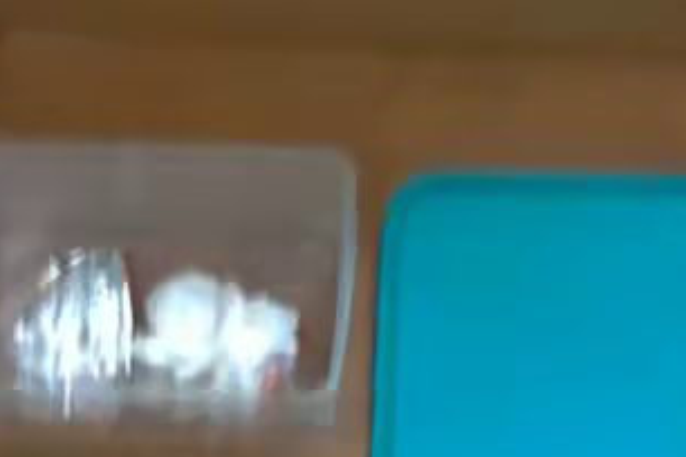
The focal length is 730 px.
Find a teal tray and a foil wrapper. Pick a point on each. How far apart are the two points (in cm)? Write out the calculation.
Teal tray: pixel (592, 422), depth ≈ 51.9 cm
Foil wrapper: pixel (75, 321), depth ≈ 53.3 cm
Difference across the image ≈ 38.2 cm
Depth difference = 53.3 - 51.9 = 1.4 cm
Total distance = √(difference across the image² + depth difference²) = √(38.2² + 1.4²) = 38.2 cm
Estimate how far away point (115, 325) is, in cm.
53.4
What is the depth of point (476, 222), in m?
0.59
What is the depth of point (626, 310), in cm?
55.6
